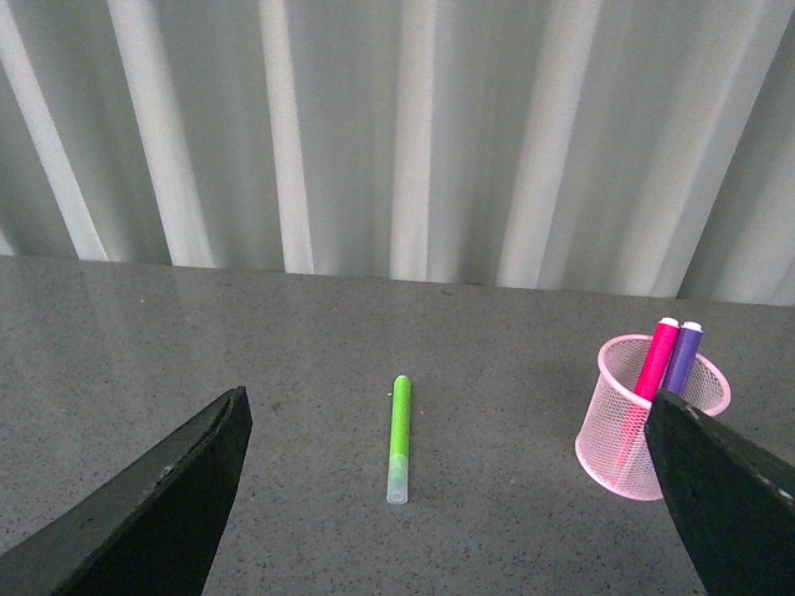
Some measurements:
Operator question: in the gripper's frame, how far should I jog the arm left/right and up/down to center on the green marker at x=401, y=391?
Left by 0.004 m and down by 0.234 m.
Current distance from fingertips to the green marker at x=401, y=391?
About 0.369 m.
